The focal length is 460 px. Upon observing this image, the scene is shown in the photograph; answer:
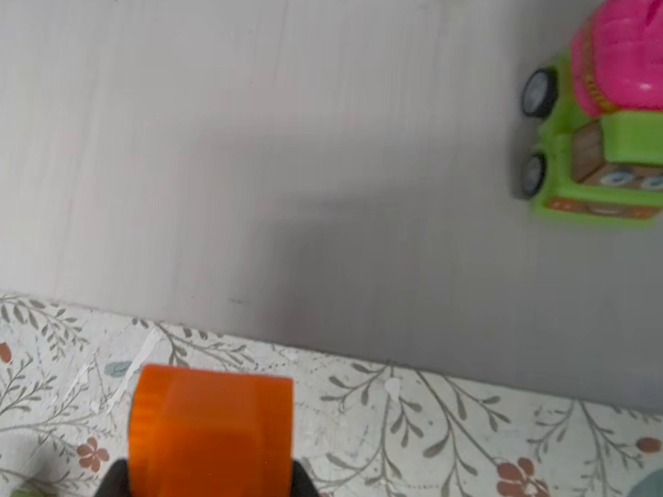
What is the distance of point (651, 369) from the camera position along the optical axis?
154 mm

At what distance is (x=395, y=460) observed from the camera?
20.9cm

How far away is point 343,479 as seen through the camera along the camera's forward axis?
20.5 centimetres

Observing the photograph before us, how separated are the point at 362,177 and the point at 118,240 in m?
0.081

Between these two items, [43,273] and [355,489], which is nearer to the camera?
[43,273]

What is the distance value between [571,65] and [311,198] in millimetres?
75

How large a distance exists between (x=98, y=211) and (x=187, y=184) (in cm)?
3.2

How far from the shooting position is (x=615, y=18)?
128mm

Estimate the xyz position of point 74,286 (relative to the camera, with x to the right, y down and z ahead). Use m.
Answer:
(-0.085, 0.012, 0.136)

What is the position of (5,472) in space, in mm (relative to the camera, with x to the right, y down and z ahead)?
(-151, 100, 188)

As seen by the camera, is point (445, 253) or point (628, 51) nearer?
point (628, 51)

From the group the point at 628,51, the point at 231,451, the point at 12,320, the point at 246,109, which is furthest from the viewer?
the point at 12,320

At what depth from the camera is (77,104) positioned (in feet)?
0.463

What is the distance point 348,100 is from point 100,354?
0.152 m

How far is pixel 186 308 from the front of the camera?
0.140m

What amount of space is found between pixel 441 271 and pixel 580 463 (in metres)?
0.117

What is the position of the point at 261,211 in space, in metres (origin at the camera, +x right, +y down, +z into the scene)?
(-0.023, -0.011, 0.145)

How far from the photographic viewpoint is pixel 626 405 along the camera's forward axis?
0.153 m

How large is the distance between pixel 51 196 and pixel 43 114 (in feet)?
0.092

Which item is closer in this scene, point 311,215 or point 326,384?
point 311,215

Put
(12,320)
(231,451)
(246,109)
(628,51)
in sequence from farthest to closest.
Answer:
1. (12,320)
2. (246,109)
3. (628,51)
4. (231,451)

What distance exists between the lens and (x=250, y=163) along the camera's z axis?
0.478ft

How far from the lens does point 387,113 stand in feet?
0.498
